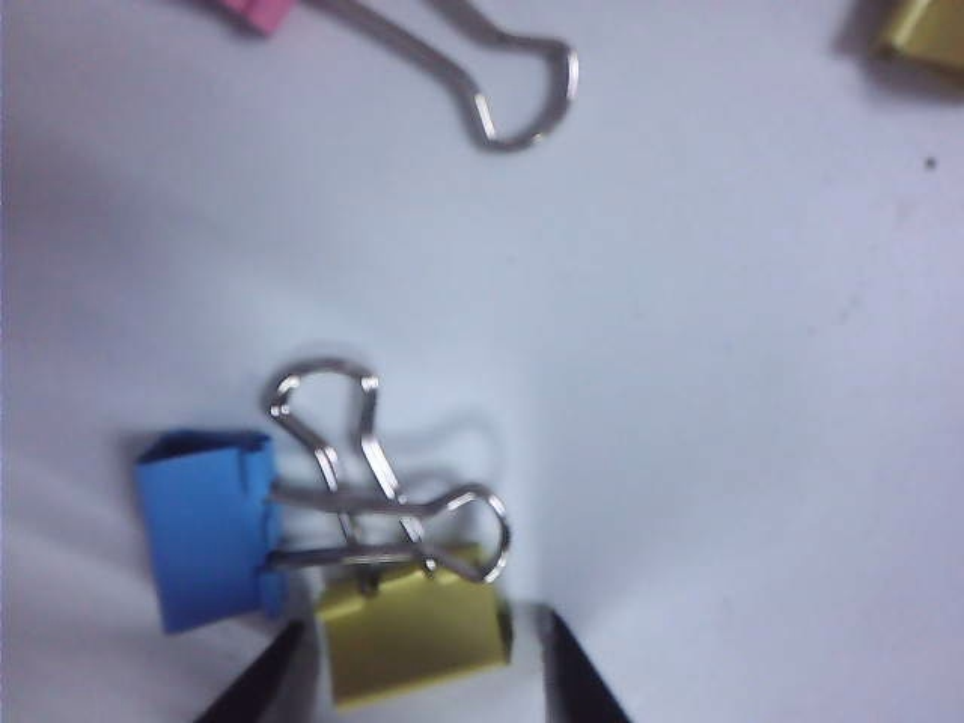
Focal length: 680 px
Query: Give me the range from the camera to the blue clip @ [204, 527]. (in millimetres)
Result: ~89 mm
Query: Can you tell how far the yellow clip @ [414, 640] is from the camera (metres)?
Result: ~0.094 m
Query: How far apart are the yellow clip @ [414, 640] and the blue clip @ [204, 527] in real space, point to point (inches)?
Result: ~1.3 in
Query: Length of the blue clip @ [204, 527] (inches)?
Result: ~1.0 in
